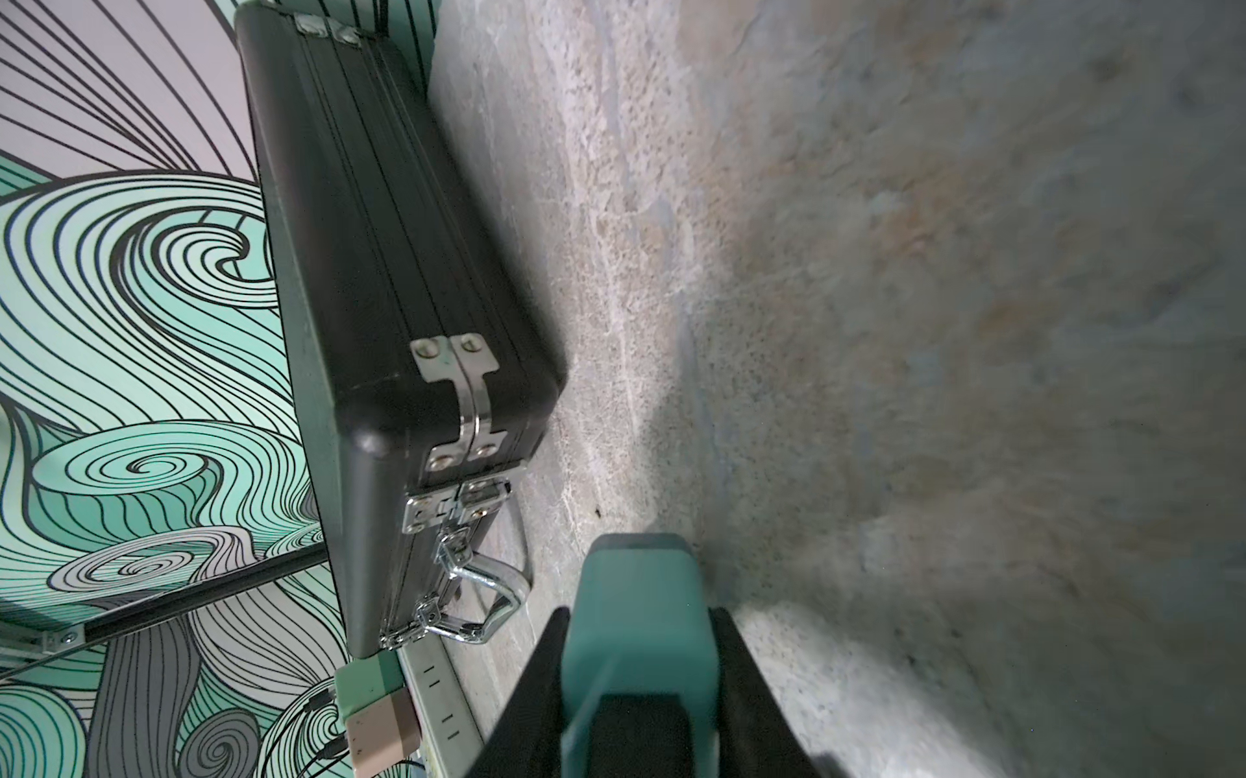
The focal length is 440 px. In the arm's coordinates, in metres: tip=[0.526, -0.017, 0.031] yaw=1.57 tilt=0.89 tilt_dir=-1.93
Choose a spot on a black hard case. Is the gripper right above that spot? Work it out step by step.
Black hard case: at (377, 270)
Where the gripper would land: (713, 583)
Error right in the picture: about -0.087 m
Error up in the picture: about 0.074 m
Picture right, in the arm's axes = (cos(yaw), sin(yaw)) = (cos(1.57), sin(1.57)) = (0.001, 1.000)
Picture up, in the arm's axes = (-sin(yaw), cos(yaw)) = (-1.000, 0.001)
Move = error right * picture right + error up * picture up = -0.087 * (0.001, 1.000) + 0.074 * (-1.000, 0.001) = (-0.074, -0.087) m
Target = tip + move = (0.526, -0.017) + (-0.074, -0.087) = (0.452, -0.104) m
Distance to move = sqrt((-0.074)^2 + (-0.087)^2) = 0.114 m
Lined up (within 0.02 m)? 0.114 >= 0.02, so no
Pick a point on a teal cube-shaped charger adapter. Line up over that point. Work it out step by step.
Teal cube-shaped charger adapter: at (636, 653)
Where the gripper would land: (713, 583)
Error right in the picture: about 0.019 m, after correcting for the viewing angle (in raw pixels, the point is left of the landing spot)
Error up in the picture: about 0.018 m, after correcting for the viewing angle (in raw pixels, the point is below the landing spot)
Picture right, in the arm's axes = (cos(yaw), sin(yaw)) = (cos(1.57), sin(1.57)) = (0.001, 1.000)
Picture up, in the arm's axes = (-sin(yaw), cos(yaw)) = (-1.000, 0.001)
Move = error right * picture right + error up * picture up = 0.019 * (0.001, 1.000) + 0.018 * (-1.000, 0.001) = (-0.018, 0.019) m
Target = tip + move = (0.526, -0.017) + (-0.018, 0.019) = (0.508, 0.002) m
Distance to move = sqrt((-0.018)^2 + 0.019^2) = 0.026 m
Lined up to begin with (within 0.02 m)? 0.026 >= 0.02, so no
